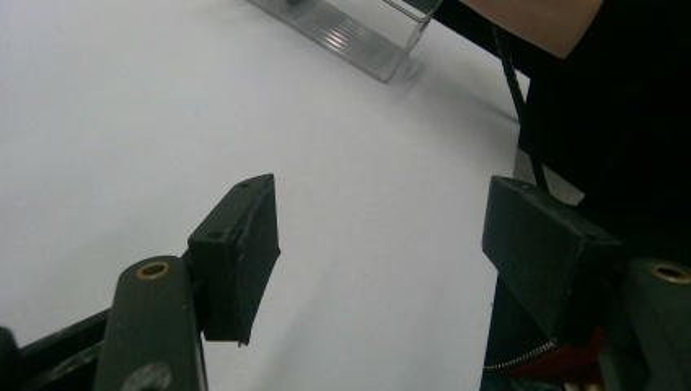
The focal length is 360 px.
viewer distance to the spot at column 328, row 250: 8.9 in.
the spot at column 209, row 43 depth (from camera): 11.9 in.
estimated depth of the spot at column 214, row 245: 2.8 in.
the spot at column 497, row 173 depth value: 13.7 in.
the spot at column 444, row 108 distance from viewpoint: 15.0 in.
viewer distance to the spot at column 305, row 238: 8.8 in.
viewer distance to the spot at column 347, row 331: 7.8 in.
